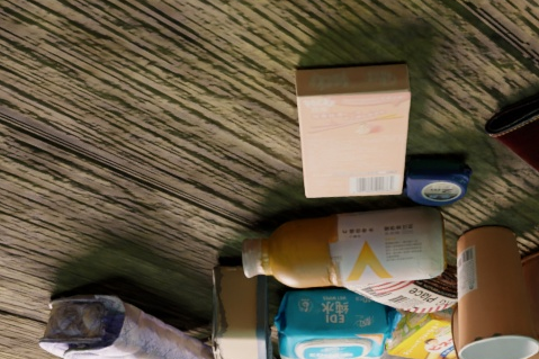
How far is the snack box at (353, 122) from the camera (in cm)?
82.1
